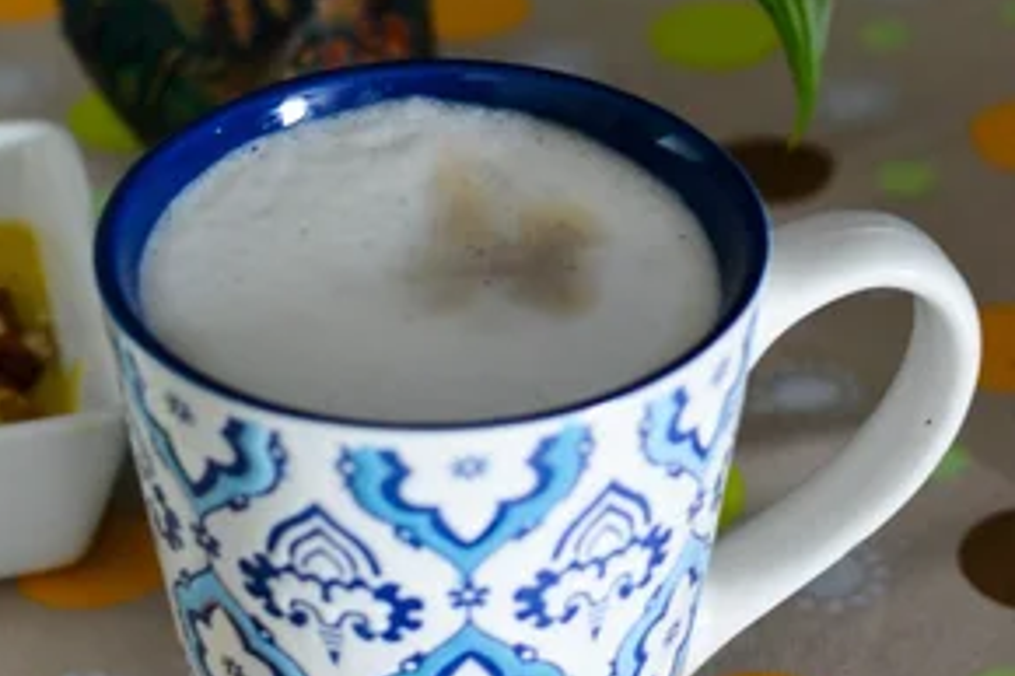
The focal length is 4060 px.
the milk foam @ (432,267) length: 3.1 in
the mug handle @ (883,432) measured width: 1.2 in
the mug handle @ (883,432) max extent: 2.8 in
